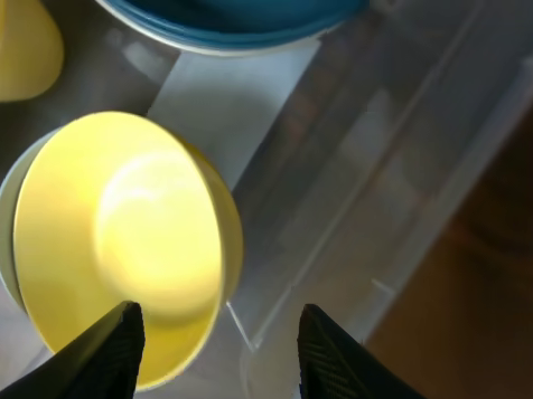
Work out how far left or right the yellow bowl @ (x=128, y=234) is from the claw. Answer in centimeters. -> left 4.8 centimeters
How far ahead along the tool axis is the yellow bowl @ (x=128, y=234) from the TCP (centimeters)? -> 9.8 centimeters
